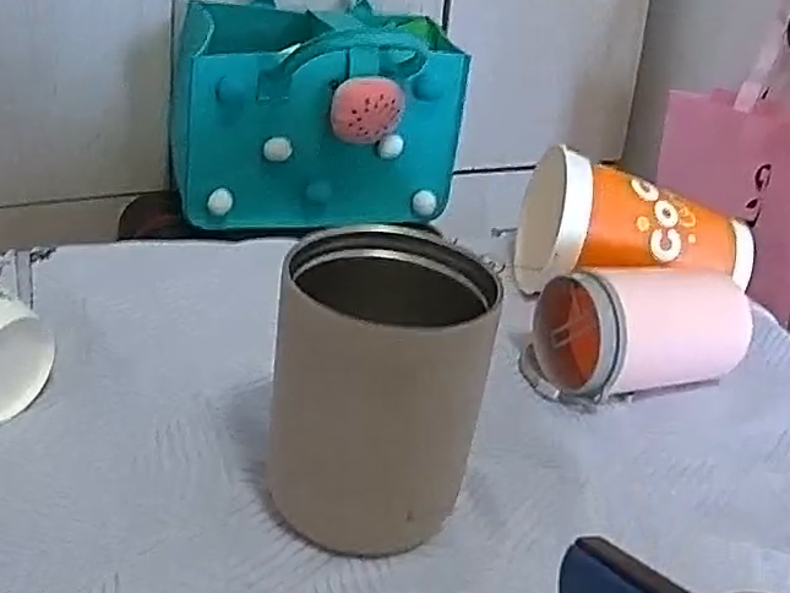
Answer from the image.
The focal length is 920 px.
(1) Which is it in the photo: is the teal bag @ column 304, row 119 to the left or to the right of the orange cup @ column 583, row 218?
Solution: Left.
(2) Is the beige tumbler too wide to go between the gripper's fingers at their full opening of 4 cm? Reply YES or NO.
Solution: YES.
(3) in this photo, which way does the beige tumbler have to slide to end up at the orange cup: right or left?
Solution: Right.
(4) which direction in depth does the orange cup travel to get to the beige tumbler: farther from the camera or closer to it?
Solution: Closer.
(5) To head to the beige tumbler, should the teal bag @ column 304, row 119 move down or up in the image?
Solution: Down.
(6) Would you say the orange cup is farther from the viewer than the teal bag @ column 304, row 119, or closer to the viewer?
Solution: Closer.
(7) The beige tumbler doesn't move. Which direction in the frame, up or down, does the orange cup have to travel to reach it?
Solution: Down.
